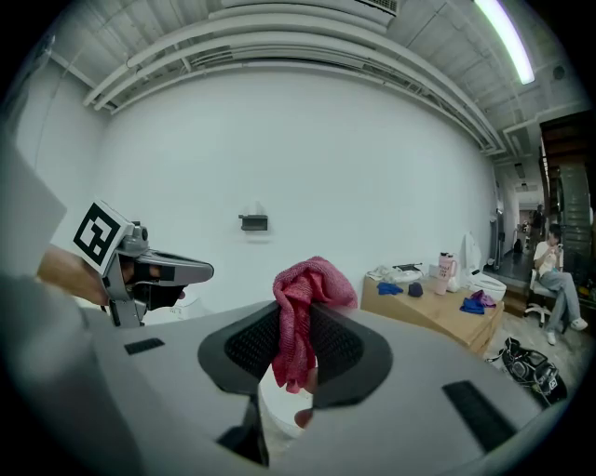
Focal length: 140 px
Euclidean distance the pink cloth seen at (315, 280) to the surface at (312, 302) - 1.8 cm
